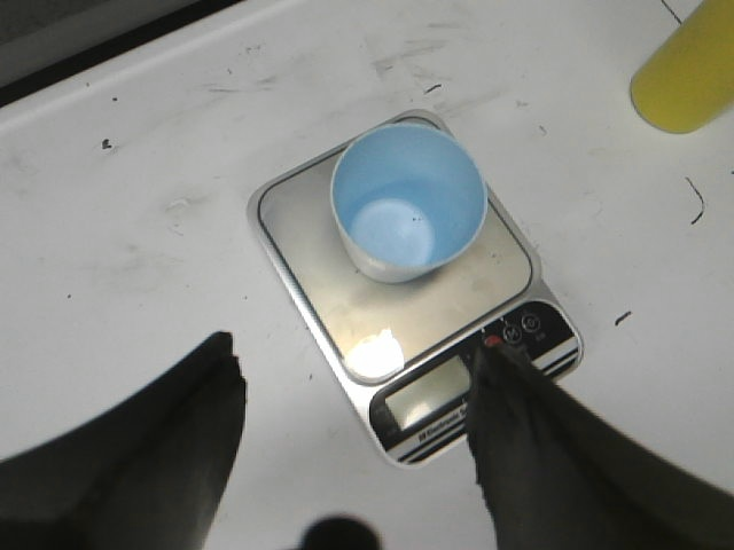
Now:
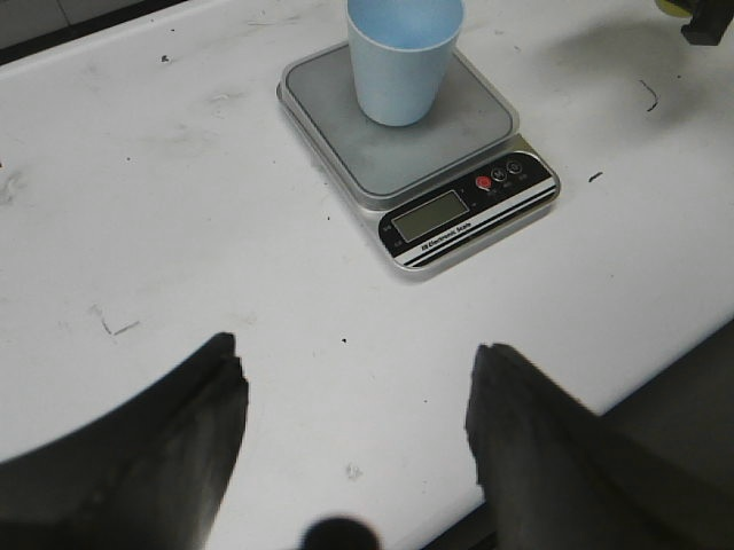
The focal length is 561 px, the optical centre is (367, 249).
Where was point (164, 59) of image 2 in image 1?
[106, 144]
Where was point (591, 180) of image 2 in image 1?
[617, 323]
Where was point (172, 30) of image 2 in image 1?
[114, 99]
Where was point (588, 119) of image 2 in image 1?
[620, 236]
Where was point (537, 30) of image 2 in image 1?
[567, 101]
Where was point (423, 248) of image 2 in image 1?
[421, 438]
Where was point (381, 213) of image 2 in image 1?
[372, 390]
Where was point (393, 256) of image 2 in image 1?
[385, 448]
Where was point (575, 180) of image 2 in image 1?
[599, 323]
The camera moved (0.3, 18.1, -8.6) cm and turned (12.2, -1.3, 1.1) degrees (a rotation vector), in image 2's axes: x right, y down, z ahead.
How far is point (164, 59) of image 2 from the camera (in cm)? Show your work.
In image 1: (106, 144)
Lens distortion: small
With the camera's turn undone = (106, 144) rotated by (-12.2, 1.3, -1.1) degrees = (125, 270)
Shift in y = 270 − 59 = 211 px
Pixels from centre = 270 − 249 = 21 px
Depth = (focal length × move down − pixels from centre × move ahead) ÷ shift = (561 × 18.1 − 21 × (-8.6)) ÷ 211 = (10154.1 − (-180.6)) ÷ 211 = 10334.7 ÷ 211 = 49.0 cm
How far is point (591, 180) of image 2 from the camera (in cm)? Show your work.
In image 1: (617, 323)
Lens distortion: small
With the camera's turn undone = (617, 323) rotated by (-12.2, 1.3, -1.1) degrees = (649, 446)
Shift in y = 446 − 180 = 266 px
Pixels from centre = 446 − 249 = 197 px
Depth = (focal length × move down − pixels from centre × move ahead) ÷ shift = (561 × 18.1 − 197 × (-8.6)) ÷ 266 = (10154.1 − (-1694.2)) ÷ 266 = 11848.3 ÷ 266 = 44.5 cm
